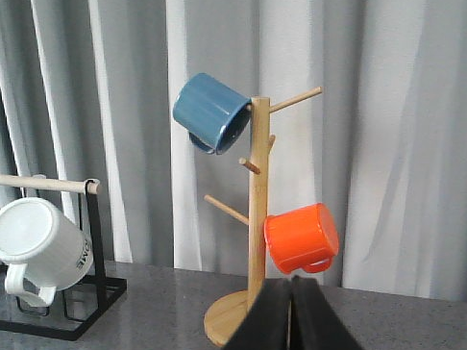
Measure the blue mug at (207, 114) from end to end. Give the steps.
Physical size ≈ 8.2 cm
Endpoints: (178, 97), (241, 133)
Size in pixels = √((241 − 178)² + (133 − 97)²) = 73 px
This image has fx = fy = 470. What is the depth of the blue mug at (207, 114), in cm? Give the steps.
Distance = focal length × physical size ÷ size in pixels = 470 × 8.2 ÷ 73 = 52.8 cm
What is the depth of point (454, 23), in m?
0.574
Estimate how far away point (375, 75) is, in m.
0.609
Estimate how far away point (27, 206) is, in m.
0.527
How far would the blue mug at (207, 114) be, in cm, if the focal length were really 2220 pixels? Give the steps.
Distance = focal length × physical size ÷ size in pixels = 2220 × 8.2 ÷ 73 = 249.4 cm
